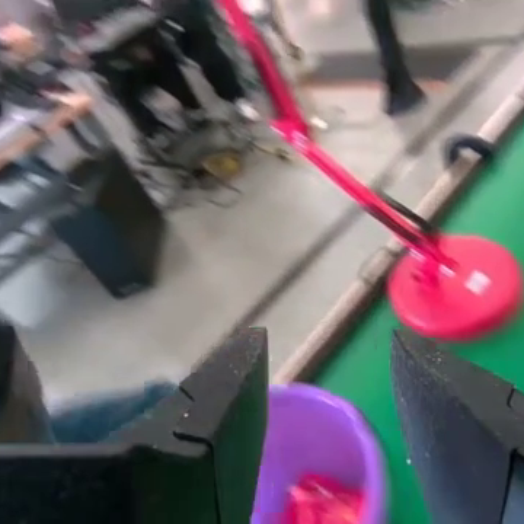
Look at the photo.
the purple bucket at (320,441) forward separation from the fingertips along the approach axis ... 23 centimetres.
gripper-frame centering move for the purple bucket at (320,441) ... Right 2 centimetres, down 22 centimetres.
